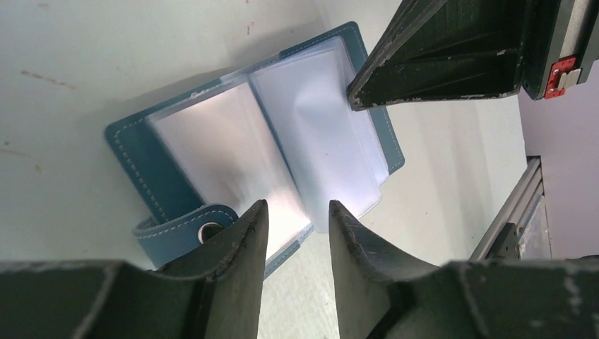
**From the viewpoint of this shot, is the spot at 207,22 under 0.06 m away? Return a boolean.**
false

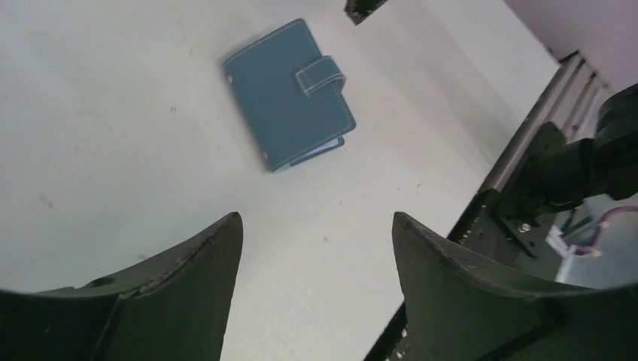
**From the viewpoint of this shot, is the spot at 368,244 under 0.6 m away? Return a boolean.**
true

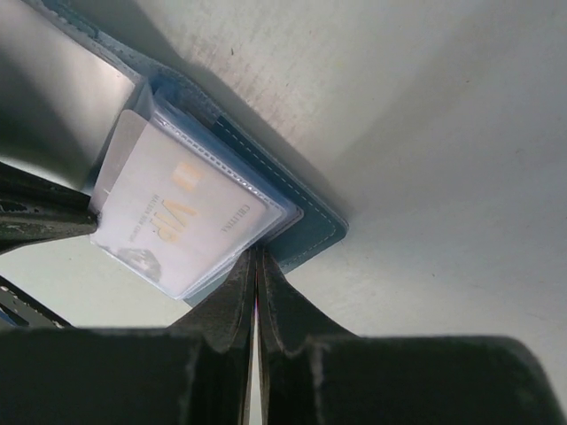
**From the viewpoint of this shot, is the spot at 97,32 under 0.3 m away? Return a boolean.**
true

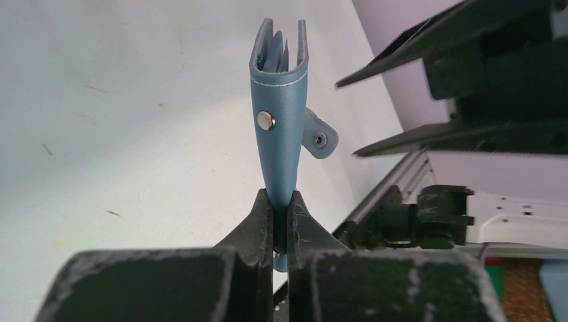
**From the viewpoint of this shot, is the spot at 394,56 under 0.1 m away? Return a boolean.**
false

